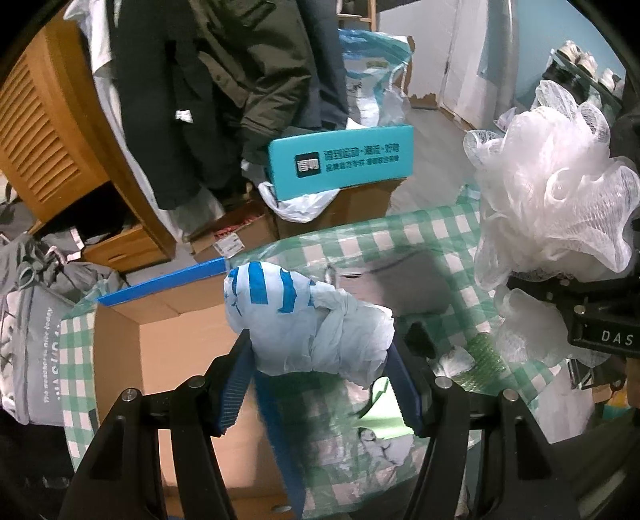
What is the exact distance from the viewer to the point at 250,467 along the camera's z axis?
237mm

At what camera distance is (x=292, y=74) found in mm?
330

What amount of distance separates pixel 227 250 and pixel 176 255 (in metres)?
0.32

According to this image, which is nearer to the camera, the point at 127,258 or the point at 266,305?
the point at 266,305

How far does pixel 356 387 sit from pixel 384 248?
0.723 ft

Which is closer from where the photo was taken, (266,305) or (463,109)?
(266,305)

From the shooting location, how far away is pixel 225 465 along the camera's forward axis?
0.24 meters

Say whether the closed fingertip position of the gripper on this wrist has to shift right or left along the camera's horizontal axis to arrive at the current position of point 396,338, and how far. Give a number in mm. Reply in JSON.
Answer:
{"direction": "right", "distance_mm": 35}

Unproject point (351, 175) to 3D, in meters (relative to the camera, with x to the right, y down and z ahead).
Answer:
(0.073, -0.209, 0.515)

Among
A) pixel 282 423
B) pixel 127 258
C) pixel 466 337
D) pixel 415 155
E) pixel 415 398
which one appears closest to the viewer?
pixel 415 398

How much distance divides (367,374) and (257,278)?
0.07 m

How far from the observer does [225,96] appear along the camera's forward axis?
399mm

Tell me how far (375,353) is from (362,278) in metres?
0.22

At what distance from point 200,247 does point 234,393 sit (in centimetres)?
75.4

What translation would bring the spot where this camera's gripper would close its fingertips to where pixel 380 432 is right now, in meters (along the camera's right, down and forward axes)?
(0.064, 0.134, 0.077)

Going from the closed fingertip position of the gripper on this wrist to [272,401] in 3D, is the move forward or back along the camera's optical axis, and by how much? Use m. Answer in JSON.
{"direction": "forward", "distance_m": 0.132}

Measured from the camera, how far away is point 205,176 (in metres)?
0.49

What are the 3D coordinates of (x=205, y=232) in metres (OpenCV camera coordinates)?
(-0.380, -0.125, 0.752)

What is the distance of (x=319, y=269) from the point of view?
366mm

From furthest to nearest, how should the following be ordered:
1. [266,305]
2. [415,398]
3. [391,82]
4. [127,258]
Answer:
[127,258] → [391,82] → [266,305] → [415,398]

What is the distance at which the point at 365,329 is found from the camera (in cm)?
10.5

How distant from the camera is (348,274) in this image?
30.3cm

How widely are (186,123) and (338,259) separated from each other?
422 mm

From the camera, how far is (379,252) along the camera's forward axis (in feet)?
1.27

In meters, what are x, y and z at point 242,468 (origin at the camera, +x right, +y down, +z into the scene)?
(-0.102, 0.267, 0.236)

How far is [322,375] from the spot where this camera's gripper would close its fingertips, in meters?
0.19

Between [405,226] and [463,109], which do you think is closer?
[405,226]
